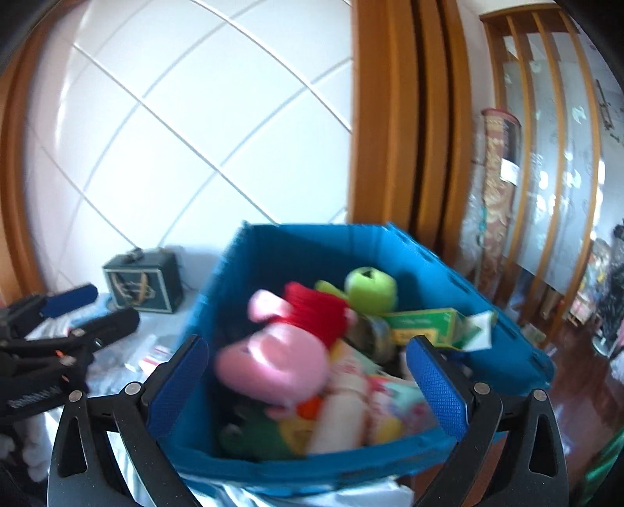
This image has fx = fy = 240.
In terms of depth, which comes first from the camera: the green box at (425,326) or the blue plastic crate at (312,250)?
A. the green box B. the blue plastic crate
A.
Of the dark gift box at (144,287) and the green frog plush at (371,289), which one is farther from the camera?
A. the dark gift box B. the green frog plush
A.
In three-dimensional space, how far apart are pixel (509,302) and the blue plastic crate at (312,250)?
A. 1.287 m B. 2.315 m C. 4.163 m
A.
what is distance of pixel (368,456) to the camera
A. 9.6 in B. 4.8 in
B.
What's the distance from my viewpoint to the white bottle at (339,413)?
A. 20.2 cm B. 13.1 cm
A.
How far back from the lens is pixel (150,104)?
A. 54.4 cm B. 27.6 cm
A.
